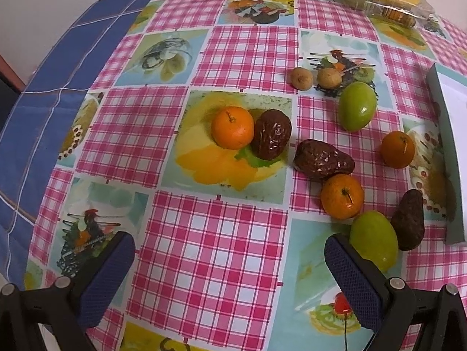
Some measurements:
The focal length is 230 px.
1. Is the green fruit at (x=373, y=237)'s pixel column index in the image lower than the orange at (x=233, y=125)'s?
no
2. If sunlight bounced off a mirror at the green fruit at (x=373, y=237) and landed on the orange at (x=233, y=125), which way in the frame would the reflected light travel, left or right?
left
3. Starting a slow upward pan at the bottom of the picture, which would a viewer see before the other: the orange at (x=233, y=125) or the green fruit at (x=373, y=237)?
the green fruit
